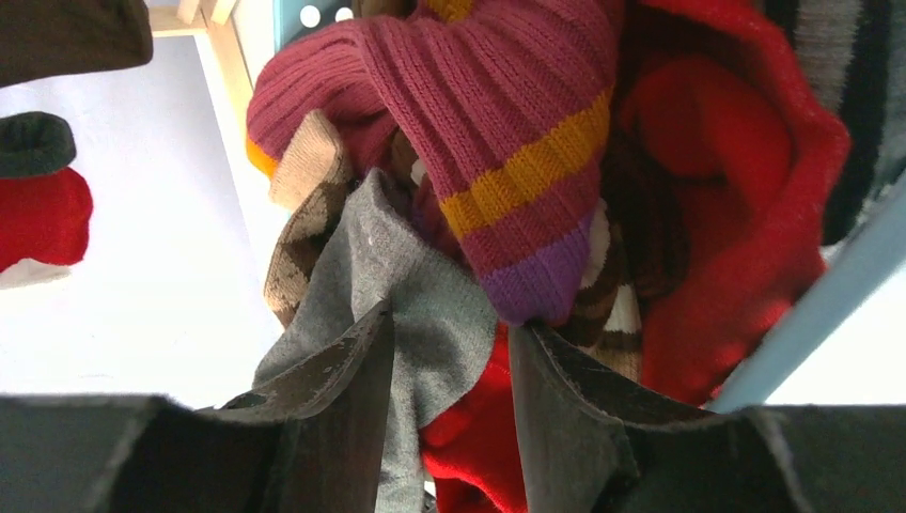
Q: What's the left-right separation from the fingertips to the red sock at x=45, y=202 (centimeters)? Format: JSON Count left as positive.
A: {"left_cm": 27}
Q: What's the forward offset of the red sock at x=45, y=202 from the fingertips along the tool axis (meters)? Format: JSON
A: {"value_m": 0.14}
